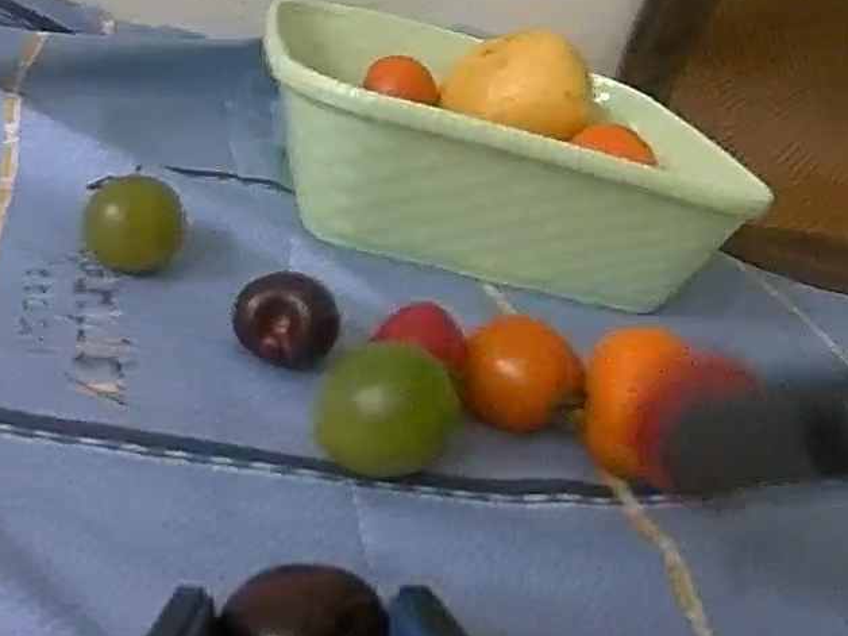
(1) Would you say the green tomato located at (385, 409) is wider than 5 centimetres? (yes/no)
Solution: No.
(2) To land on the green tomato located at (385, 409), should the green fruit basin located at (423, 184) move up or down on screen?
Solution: Down.
